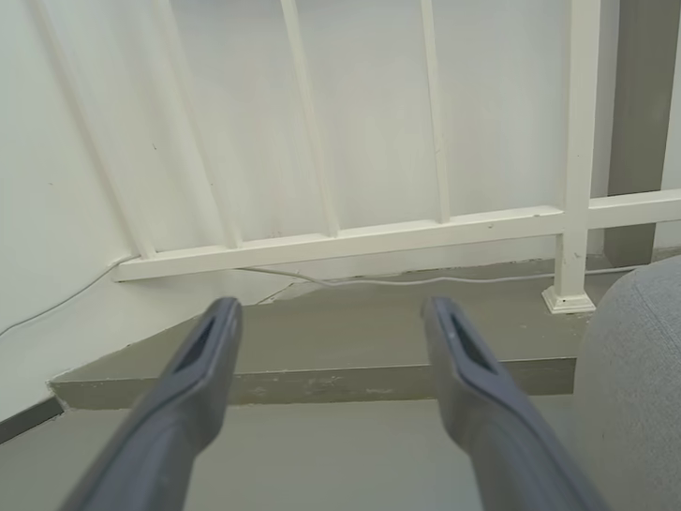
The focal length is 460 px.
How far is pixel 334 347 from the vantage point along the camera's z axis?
82.0cm

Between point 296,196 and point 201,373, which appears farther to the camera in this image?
point 296,196

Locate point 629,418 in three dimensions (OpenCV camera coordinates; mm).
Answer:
(226, 128, 361)

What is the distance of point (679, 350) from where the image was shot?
1.116 ft

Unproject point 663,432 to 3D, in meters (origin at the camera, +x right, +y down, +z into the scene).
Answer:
(0.223, 0.122, 0.317)

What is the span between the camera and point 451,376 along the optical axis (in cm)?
8.7

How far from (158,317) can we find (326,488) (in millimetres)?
551

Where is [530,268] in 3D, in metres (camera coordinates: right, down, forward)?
(0.384, 0.028, 0.946)

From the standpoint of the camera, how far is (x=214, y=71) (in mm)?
949

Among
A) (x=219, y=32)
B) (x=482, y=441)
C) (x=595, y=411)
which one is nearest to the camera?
(x=482, y=441)

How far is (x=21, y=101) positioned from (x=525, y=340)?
3.040ft

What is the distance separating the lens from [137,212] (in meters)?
0.865

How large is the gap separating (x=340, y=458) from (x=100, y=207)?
637mm

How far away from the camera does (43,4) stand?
705 mm

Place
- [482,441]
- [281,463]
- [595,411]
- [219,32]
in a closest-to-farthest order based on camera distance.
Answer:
[482,441], [595,411], [281,463], [219,32]

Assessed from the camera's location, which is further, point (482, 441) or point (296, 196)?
point (296, 196)

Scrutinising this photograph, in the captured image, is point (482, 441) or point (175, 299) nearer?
point (482, 441)

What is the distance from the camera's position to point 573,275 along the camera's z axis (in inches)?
30.69

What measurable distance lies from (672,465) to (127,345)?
3.098ft

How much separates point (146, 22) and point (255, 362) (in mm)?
655

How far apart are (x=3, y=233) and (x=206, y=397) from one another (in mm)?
894

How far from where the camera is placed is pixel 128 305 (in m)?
0.936

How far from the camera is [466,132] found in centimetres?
94.9
